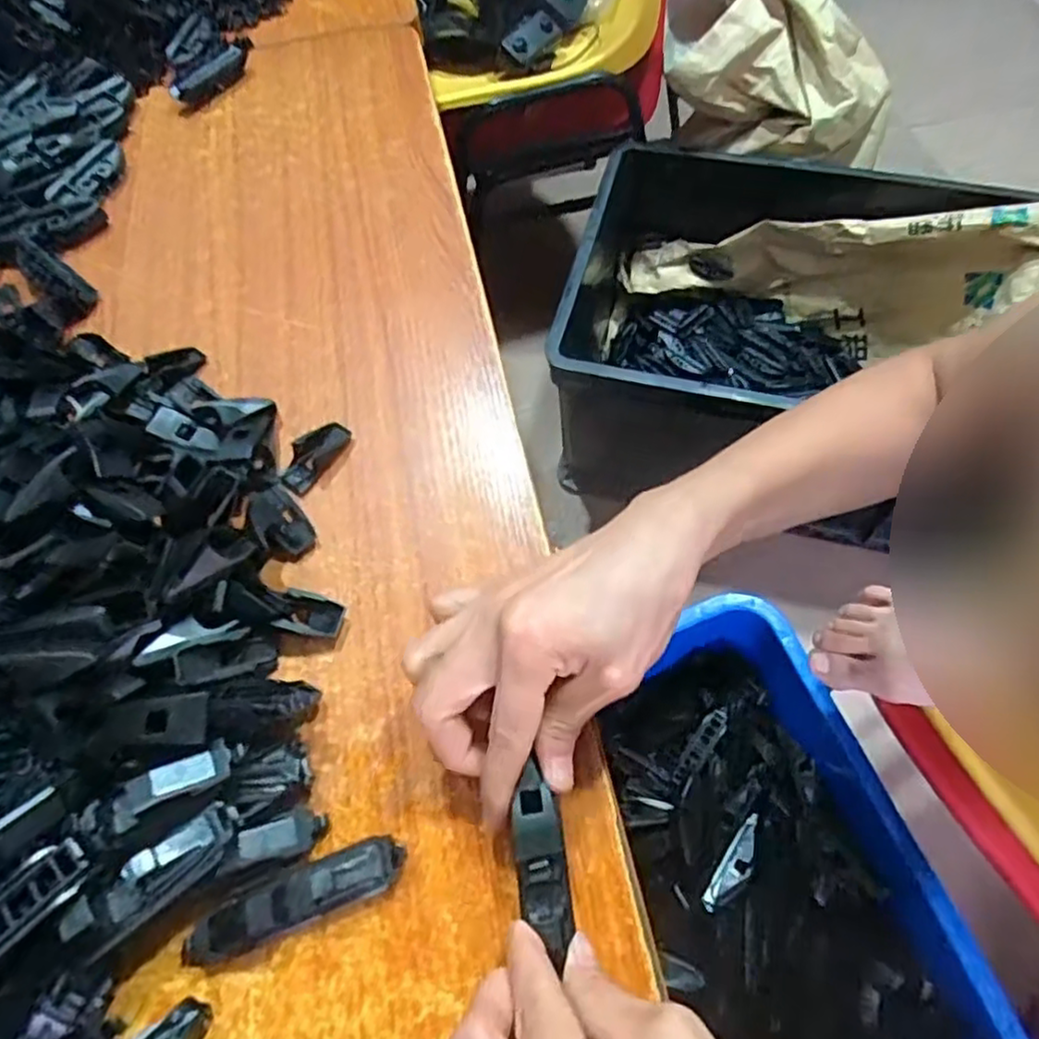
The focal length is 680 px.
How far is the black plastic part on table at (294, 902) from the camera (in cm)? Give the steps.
Edges: (181, 953), (406, 854)
Actual size ~ 9.2 cm
Apparent size = sqrt((406 - 181)**2 + (953 - 854)**2) = 246 px
Depth = focal length * actual size / apparent size = 680 * 9.2 / 246 = 25.4 cm
